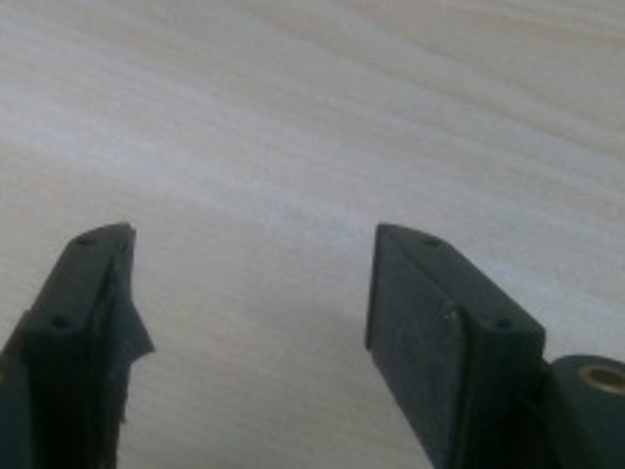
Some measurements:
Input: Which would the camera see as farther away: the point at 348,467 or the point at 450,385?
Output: the point at 348,467
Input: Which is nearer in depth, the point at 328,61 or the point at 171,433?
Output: the point at 171,433
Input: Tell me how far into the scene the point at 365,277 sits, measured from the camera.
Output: about 142 mm
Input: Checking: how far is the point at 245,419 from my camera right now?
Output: about 133 mm
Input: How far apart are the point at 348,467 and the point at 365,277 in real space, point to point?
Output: about 40 mm
